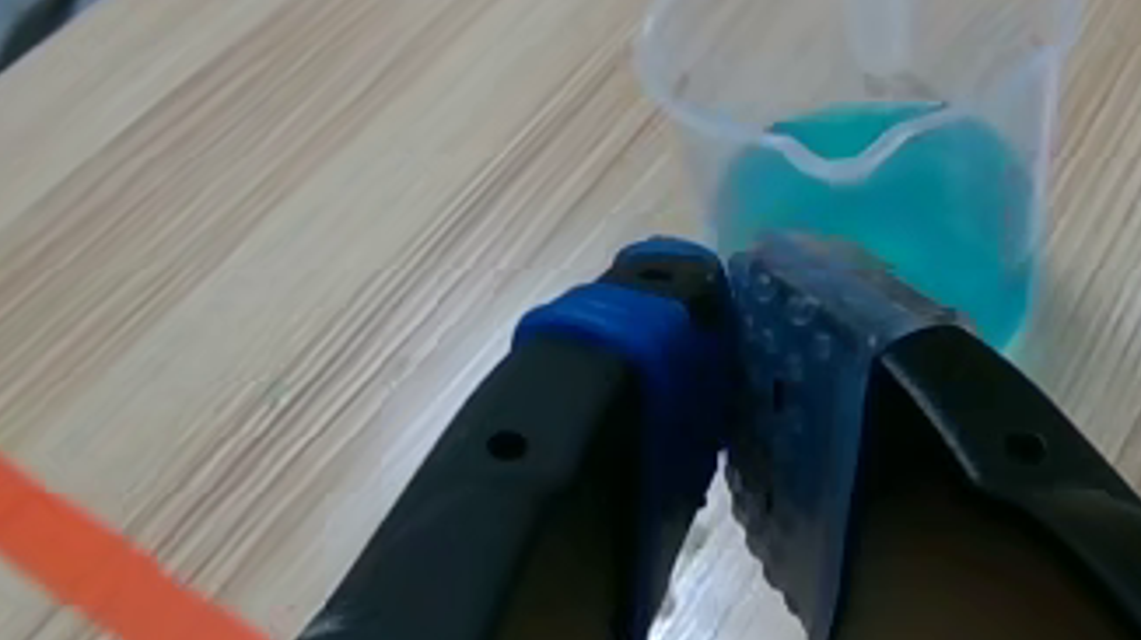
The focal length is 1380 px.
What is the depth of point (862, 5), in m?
0.342
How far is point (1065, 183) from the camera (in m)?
0.371
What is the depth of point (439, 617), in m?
0.068
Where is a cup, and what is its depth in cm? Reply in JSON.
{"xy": [859, 75], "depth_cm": 35.7}
